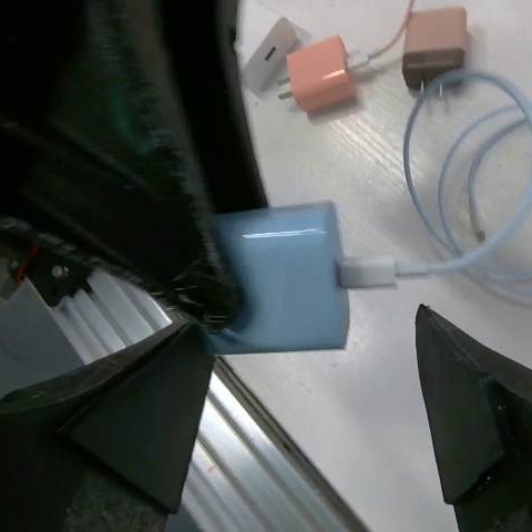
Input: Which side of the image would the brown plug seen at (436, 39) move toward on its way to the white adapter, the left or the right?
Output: left
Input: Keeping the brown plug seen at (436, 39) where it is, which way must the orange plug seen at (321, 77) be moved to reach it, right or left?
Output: right
